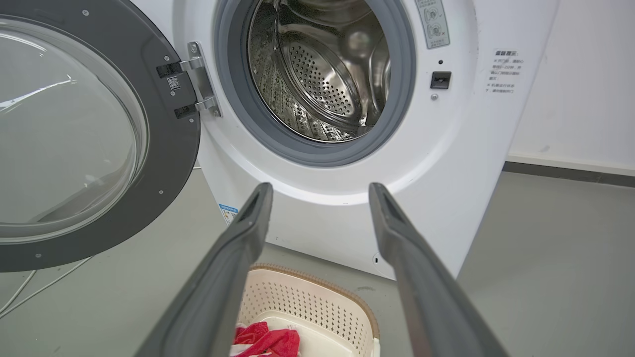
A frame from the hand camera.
How far is the point at (77, 331) from me, looking through this camera?
A) 0.576m
B) 0.343m
Answer: A) 0.576m
Estimate the distance from the camera to the steel drum at (322, 74).
A) 1.481m
B) 0.760m
C) 2.888m
D) 0.390m
Answer: B) 0.760m
So how far away from us is the point at (527, 51) in this picture?
A) 1.058m
B) 0.251m
C) 0.406m
D) 0.655m
Answer: B) 0.251m
